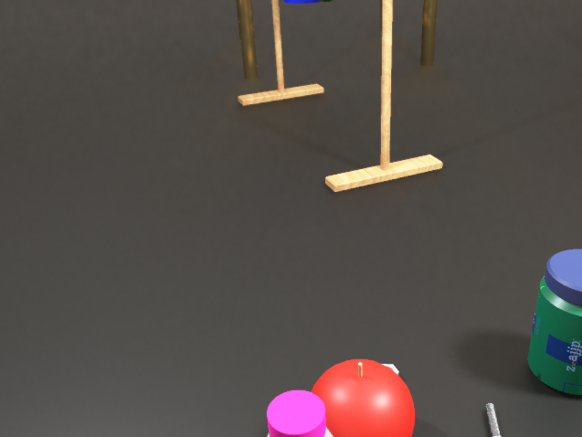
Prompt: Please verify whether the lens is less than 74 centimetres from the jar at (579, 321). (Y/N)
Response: Y

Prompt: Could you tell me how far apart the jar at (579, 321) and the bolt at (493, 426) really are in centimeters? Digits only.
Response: 9.4

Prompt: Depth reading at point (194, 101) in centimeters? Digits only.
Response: 113.9

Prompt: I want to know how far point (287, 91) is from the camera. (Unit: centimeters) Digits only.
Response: 112.5

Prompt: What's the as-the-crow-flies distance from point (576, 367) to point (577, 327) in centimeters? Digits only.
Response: 3.5

